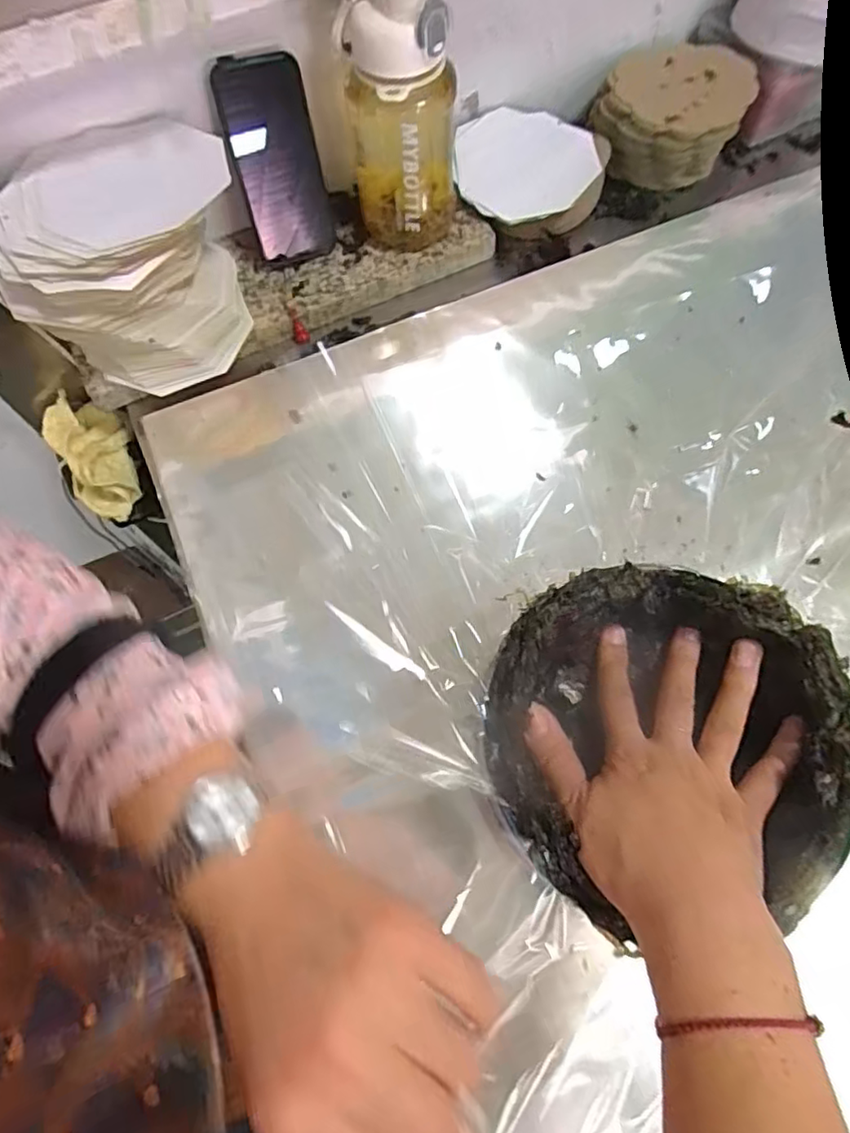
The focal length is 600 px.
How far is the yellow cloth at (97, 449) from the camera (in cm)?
59.0
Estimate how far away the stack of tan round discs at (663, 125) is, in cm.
60.0
